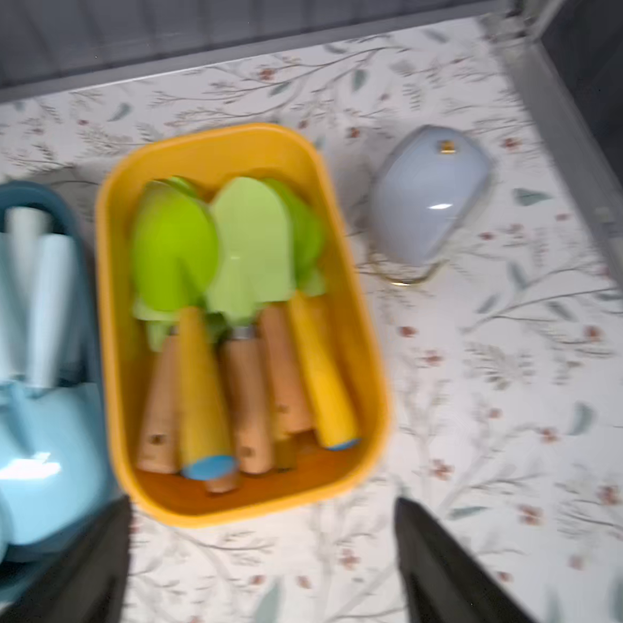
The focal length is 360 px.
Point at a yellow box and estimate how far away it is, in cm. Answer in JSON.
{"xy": [259, 150], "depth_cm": 28.5}
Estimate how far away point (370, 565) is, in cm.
24.4
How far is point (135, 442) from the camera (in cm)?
22.2
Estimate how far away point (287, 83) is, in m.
0.37
